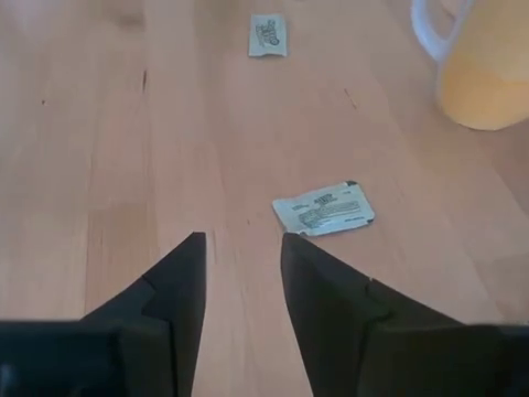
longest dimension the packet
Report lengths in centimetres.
6.0
